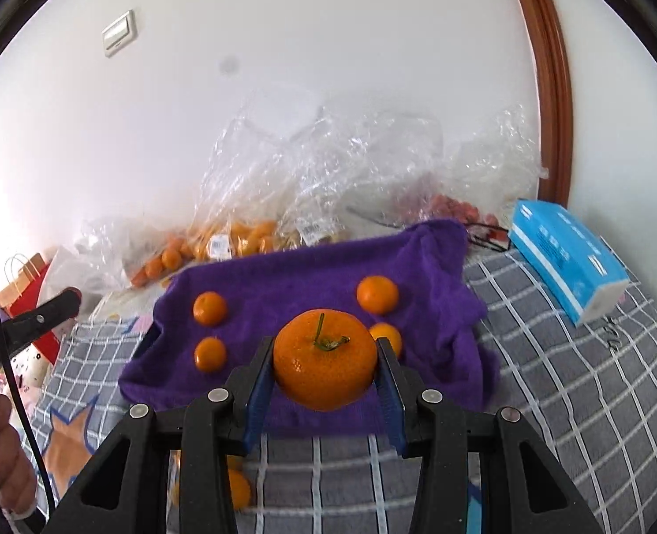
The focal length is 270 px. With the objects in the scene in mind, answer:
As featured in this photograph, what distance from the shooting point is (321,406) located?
92 mm

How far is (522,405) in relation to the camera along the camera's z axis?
143 mm

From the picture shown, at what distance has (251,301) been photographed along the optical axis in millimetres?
318

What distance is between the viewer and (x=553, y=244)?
0.682 feet

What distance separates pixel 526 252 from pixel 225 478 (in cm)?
34.1

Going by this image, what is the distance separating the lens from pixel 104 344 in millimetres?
300

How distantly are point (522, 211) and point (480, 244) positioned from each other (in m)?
0.072

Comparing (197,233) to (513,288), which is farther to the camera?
(197,233)

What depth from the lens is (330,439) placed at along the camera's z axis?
0.173 meters

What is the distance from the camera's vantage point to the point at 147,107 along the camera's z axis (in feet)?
1.178

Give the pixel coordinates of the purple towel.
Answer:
[293, 279]

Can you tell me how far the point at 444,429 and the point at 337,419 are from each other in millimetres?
123

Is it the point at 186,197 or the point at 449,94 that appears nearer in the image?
the point at 449,94

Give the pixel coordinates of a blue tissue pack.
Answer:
(567, 261)

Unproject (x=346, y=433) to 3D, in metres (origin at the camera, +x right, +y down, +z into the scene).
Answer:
(0.013, 0.119, 0.169)

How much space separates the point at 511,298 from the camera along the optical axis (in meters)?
0.233

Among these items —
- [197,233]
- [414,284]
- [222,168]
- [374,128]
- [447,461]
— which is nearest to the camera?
[447,461]

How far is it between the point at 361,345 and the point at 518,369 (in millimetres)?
164

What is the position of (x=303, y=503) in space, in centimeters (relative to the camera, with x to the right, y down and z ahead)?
(-1.7, 16.0, 13.2)

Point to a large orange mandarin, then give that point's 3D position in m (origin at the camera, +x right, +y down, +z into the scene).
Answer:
[324,365], at (-0.001, 0.035, 0.092)
